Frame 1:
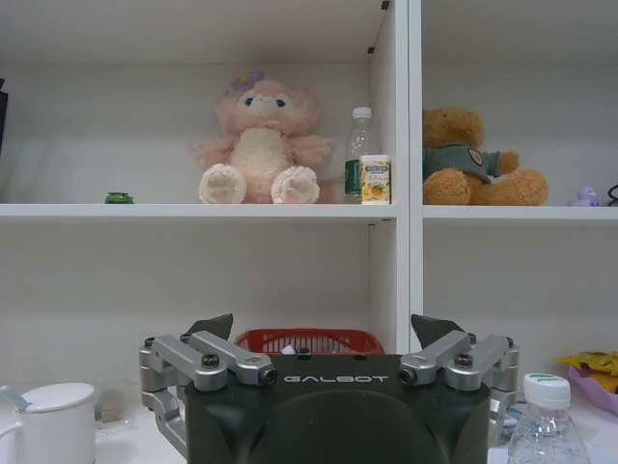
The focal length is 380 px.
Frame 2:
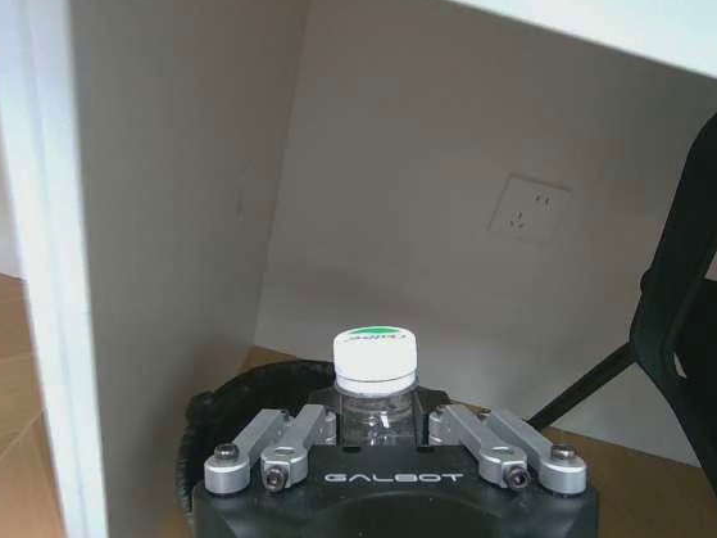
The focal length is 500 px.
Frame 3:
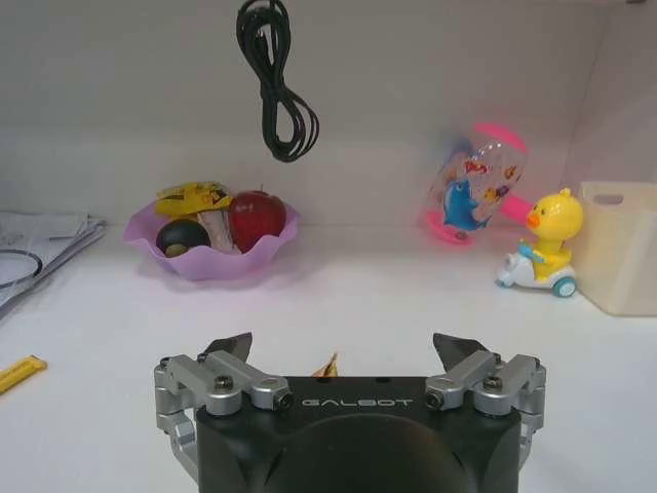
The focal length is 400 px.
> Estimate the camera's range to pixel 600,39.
Close to 21.9 in.
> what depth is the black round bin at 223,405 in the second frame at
That's 16.8 in.
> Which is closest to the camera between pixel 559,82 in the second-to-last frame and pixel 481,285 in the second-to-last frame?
Pixel 559,82 in the second-to-last frame, I think.
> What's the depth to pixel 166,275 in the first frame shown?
Around 30.8 in.
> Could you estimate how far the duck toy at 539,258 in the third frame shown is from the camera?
Maybe 17.7 in.
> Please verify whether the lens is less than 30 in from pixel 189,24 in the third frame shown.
yes
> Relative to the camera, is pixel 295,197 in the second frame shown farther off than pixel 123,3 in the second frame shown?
yes
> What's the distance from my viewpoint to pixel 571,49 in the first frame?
Approximately 28.5 in.
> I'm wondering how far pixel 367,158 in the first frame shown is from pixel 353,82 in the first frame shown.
It's about 11.3 in.
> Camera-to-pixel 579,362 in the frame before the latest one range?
Its depth is about 31.8 in.
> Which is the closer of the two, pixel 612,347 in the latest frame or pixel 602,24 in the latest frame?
Pixel 612,347 in the latest frame is closer to the camera.
